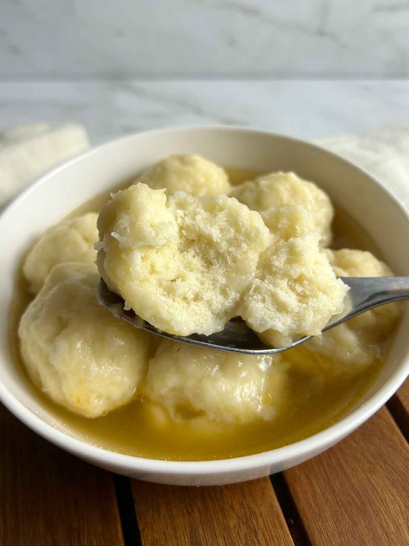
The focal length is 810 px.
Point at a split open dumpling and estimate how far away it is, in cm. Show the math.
Position in the image: (179, 256)
Endpoints: (100, 235), (252, 274)
Size in pixels = sqrt((252 - 100)**2 + (274 - 235)**2) = 157 px
True size ~ 4.2 cm
Depth = focal length * true size / size in pixels = 810 * 4.2 / 157 = 21.7 cm
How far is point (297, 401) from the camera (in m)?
0.241
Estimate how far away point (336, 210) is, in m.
0.299
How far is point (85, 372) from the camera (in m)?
0.227
